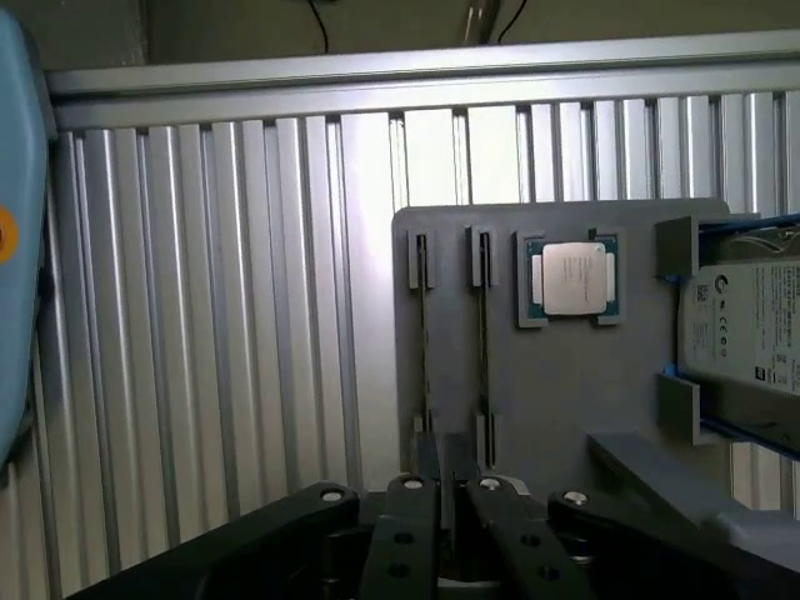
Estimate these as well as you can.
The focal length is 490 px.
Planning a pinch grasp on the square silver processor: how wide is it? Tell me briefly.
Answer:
Somewhere near 3.8 centimeters.
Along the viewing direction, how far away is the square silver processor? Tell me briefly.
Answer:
28.8 centimeters, roughly.
